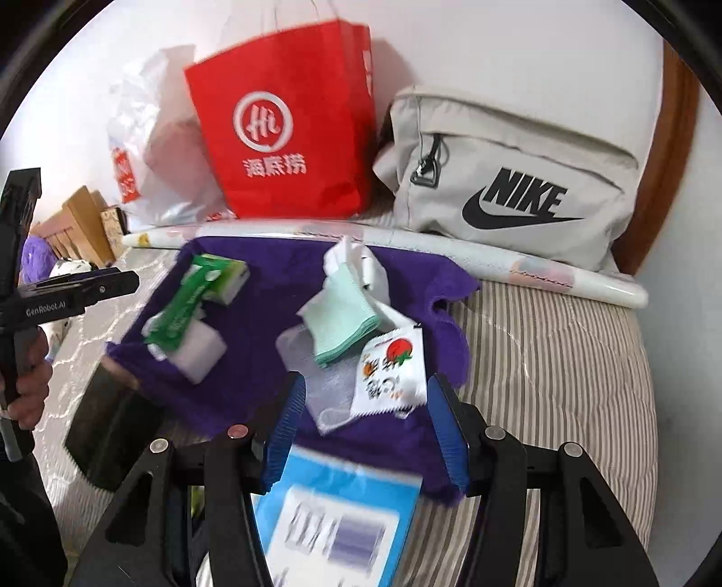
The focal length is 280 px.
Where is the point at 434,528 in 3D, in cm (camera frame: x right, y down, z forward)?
(5.0, 16.3, 15.2)

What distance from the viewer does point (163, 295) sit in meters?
0.28

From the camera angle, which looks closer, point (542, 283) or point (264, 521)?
point (264, 521)

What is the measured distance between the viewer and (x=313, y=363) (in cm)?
23.3

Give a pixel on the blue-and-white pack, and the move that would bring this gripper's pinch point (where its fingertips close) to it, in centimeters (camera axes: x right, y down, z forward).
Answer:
(334, 528), offset (-1.9, 8.3, -1.5)

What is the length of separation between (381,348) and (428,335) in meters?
0.04

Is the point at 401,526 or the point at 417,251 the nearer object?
the point at 401,526

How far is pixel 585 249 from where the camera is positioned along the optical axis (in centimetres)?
24.6

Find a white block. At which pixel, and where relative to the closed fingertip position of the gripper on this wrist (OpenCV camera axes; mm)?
(199,357), offset (-154, 9, 88)

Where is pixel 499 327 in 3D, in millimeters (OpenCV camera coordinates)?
(134, 20, 258)

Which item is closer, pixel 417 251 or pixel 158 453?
pixel 158 453

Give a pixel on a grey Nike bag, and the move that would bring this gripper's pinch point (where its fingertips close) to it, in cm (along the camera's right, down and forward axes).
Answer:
(510, 181), offset (14.8, -16.7, 11.0)

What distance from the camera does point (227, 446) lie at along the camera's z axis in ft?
0.22

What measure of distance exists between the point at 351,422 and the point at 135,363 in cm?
24.6

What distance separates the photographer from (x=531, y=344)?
243mm

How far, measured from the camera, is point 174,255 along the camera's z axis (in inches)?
14.65

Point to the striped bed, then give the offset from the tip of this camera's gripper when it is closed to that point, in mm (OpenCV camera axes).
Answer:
(551, 361), offset (182, 17, 99)

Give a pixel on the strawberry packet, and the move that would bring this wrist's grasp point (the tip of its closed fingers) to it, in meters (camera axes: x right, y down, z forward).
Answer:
[393,370], offset (0.018, 0.009, 0.067)

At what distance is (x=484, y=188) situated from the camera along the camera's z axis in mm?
253

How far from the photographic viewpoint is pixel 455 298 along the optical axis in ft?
0.77

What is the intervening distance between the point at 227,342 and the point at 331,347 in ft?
0.39

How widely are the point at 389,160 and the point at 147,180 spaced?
14.28 inches

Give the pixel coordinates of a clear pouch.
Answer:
(325, 389)
